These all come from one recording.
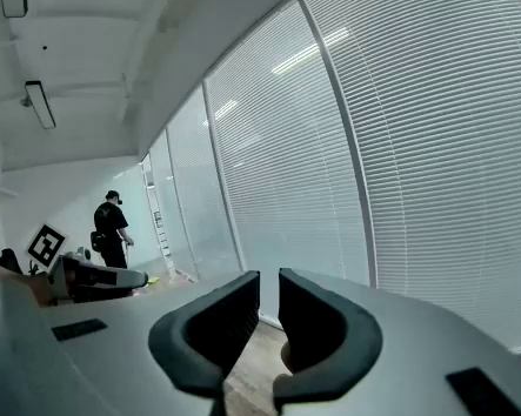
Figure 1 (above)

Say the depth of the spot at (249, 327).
0.3 ft
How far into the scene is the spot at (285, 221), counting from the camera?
3.9 ft
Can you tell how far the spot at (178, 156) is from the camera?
7.0 ft
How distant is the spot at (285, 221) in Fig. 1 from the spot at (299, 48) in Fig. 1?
3.7 ft
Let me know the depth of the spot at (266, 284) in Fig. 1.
4.9 ft
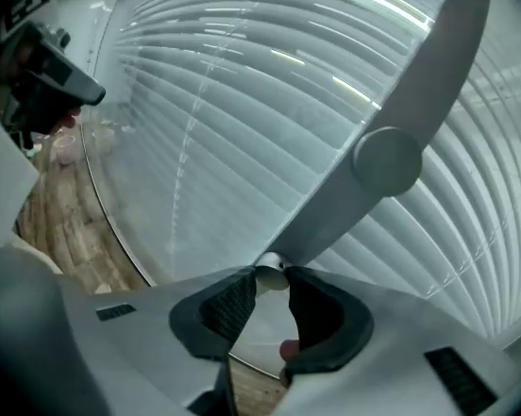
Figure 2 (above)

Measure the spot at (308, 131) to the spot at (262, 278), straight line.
0.4 ft
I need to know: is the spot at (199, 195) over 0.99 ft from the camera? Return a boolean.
False
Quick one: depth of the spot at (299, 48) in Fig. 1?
2.6 ft
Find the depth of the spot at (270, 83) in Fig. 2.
0.3 ft
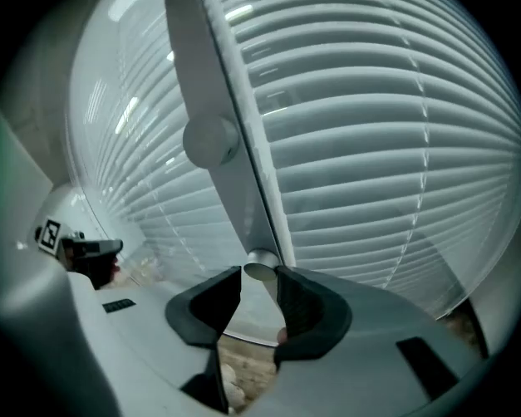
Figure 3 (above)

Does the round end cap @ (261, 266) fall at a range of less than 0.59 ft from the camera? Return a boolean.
True
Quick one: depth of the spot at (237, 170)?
0.3 ft
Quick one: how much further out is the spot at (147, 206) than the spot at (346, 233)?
0.3 ft
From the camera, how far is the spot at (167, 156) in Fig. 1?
7.9 ft
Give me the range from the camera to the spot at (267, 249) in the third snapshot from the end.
4.6 ft
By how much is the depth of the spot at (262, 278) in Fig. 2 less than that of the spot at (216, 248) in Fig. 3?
0.2 ft
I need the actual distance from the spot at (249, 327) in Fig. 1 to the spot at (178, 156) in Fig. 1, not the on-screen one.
7.9 ft
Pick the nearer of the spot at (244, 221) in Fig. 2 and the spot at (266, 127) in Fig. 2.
The spot at (266, 127) in Fig. 2
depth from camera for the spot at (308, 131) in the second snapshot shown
0.3 ft
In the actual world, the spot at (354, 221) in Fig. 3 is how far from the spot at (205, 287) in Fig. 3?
0.4 ft
